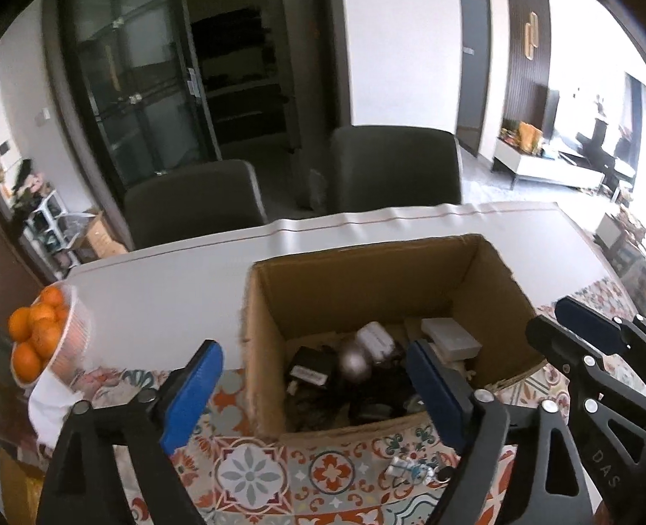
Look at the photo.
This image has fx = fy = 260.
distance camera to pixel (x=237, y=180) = 50.9 centimeters
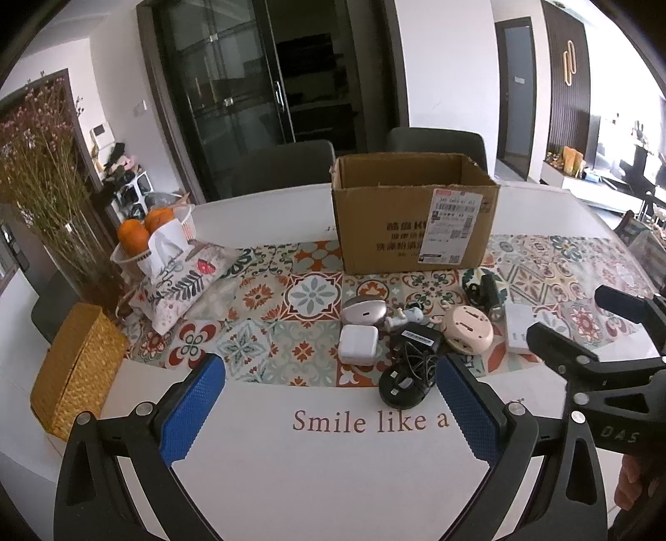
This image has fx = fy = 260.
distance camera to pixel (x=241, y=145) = 148.1 centimeters
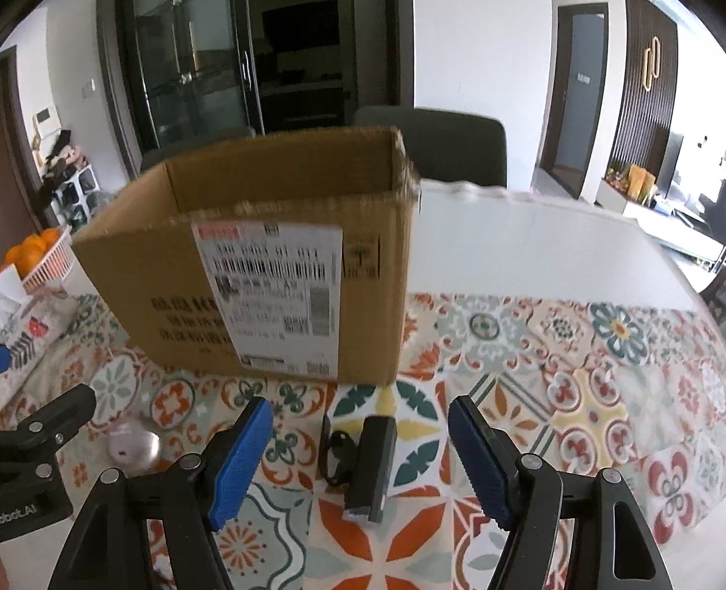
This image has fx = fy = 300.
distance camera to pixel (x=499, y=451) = 7.4 centimeters
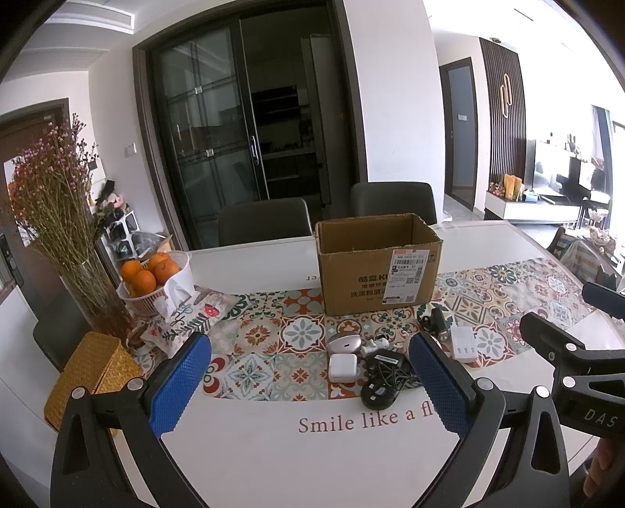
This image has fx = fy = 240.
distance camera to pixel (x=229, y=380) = 38.2 centimeters
